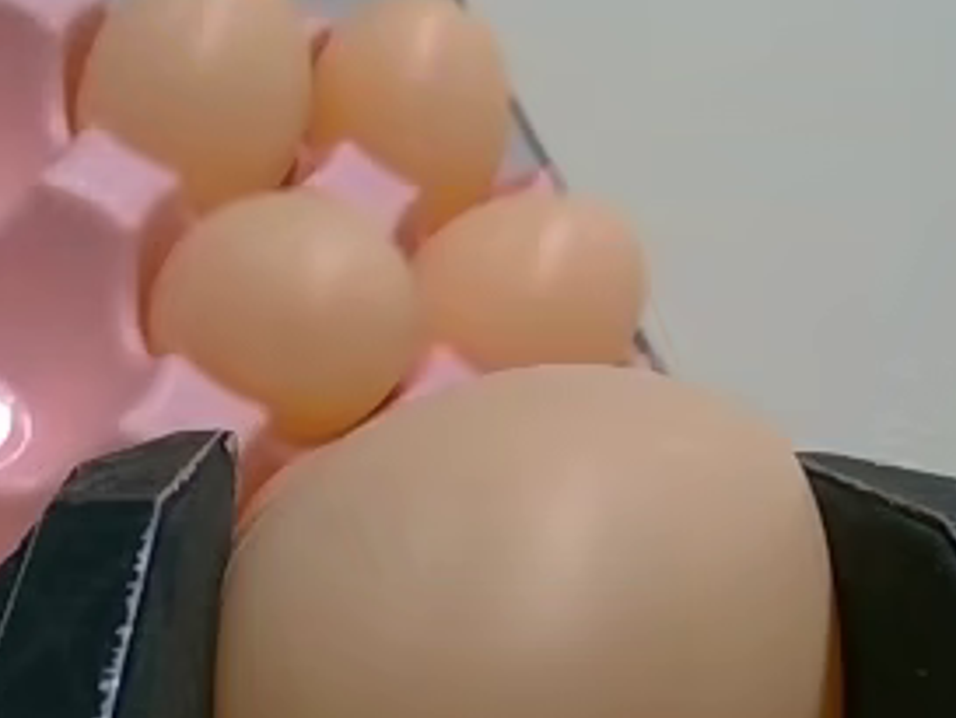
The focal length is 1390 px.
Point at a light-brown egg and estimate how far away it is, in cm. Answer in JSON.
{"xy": [523, 660], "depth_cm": 7.9}
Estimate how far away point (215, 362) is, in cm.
19.7
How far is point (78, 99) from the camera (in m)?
0.23
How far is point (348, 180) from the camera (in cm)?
23.8
